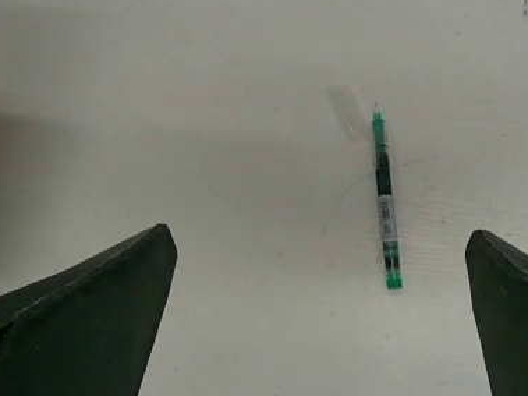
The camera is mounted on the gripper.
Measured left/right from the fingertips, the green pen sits 3.3 cm right.
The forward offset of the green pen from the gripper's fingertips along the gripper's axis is 15.6 cm.
